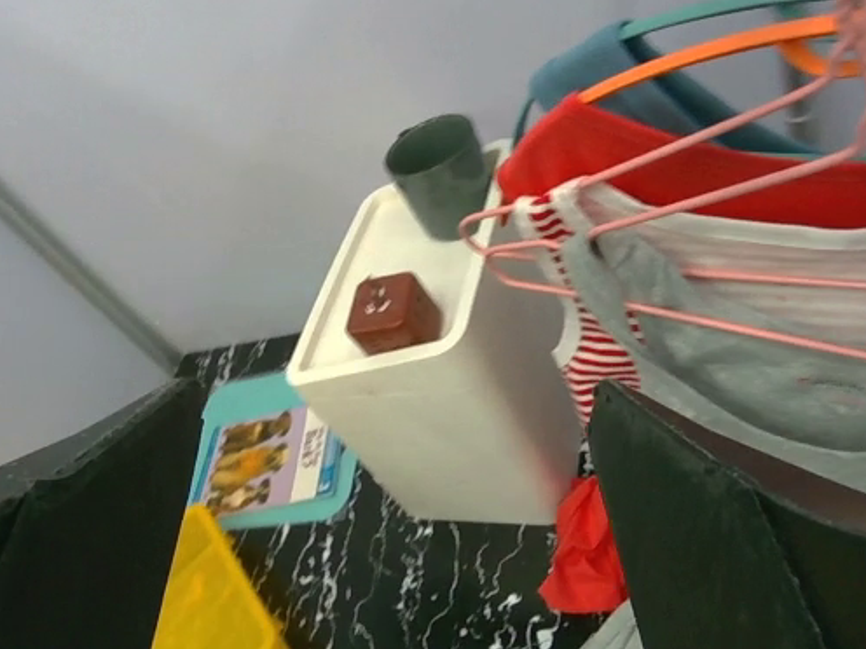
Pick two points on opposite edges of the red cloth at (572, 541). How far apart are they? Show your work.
Physical size ≈ 9.8 cm
Opposite edges: (563, 500), (588, 613)
Size in the image = √((588 - 563)² + (613 - 500)²) = 116 px
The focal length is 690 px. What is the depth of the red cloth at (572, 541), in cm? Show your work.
Distance = focal length × physical size / size in the image = 690 × 9.8 / 116 = 58.3 cm
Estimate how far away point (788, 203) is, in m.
0.287
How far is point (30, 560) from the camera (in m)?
0.081
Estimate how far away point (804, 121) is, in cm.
64.8
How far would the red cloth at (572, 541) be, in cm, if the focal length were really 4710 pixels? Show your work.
Distance = focal length × physical size / size in the image = 4710 × 9.8 / 116 = 397.9 cm
